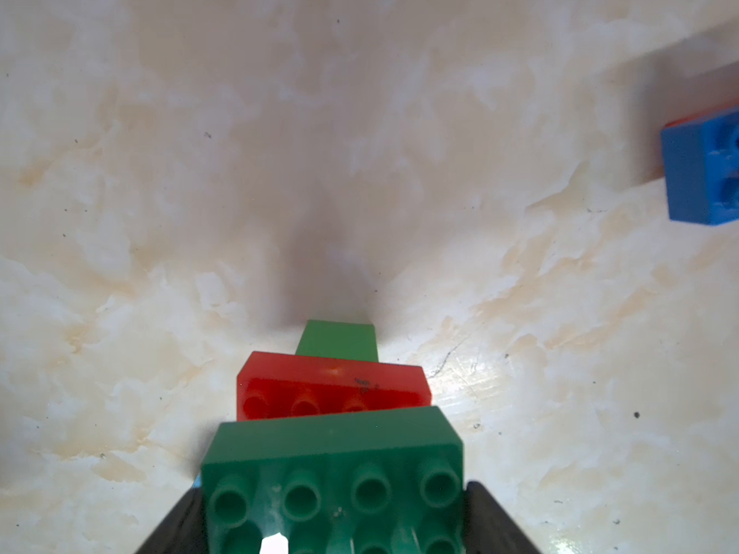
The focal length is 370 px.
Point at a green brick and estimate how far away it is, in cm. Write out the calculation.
Position in the image: (348, 482)
Edge pixels: (206, 509), (461, 488)
Apparent size = sqrt((461 - 206)^2 + (509 - 488)^2) = 256 px
Real size ≈ 5.6 cm
Distance = focal length * real size / apparent size = 370 * 5.6 / 256 = 8.1 cm
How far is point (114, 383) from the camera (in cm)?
19.0
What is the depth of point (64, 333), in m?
0.185
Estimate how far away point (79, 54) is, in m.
0.155
